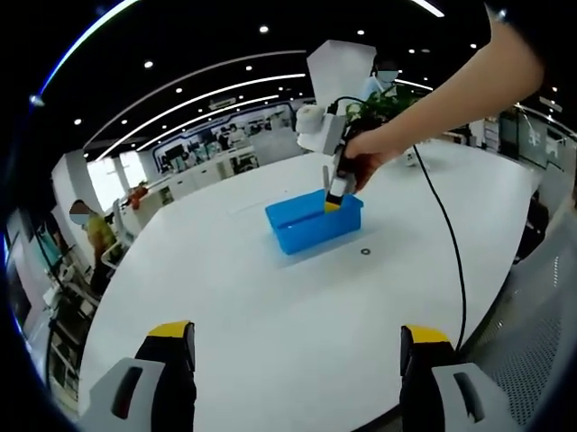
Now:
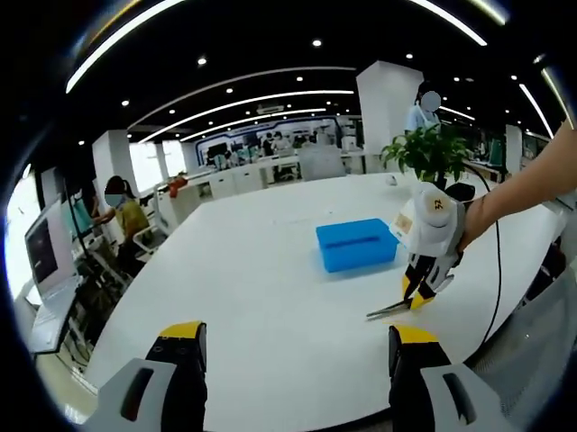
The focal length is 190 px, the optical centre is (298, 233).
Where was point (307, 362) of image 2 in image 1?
[273, 363]
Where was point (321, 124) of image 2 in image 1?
[275, 111]
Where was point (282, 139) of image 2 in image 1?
[237, 131]
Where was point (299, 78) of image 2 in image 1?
[249, 67]
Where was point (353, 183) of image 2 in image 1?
[309, 159]
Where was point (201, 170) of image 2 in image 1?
[161, 176]
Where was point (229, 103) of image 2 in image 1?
[180, 104]
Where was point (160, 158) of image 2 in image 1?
[119, 172]
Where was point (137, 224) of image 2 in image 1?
[102, 239]
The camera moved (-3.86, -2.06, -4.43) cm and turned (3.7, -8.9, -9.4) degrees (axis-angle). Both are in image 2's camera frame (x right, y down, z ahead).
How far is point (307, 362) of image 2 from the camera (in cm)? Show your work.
Same point in image 1: (273, 363)
Lens distortion: too large to triangulate
Depth: about 21.8 cm
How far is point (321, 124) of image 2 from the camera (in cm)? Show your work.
Same point in image 1: (275, 111)
Lens distortion: too large to triangulate
Depth: about 489.5 cm
